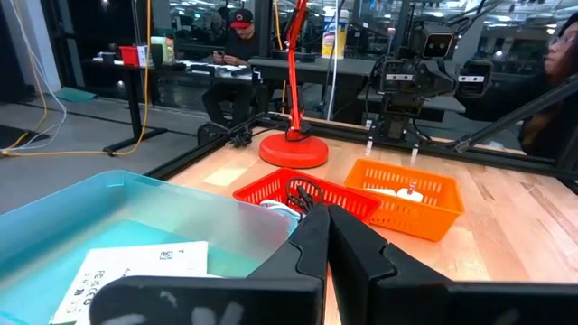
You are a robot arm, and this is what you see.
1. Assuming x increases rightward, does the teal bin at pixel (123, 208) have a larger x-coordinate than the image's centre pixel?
no
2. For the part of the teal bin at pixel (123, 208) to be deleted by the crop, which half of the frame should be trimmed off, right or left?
left
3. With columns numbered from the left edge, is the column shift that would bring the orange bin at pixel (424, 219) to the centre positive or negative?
negative
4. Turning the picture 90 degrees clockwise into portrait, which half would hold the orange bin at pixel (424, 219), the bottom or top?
bottom
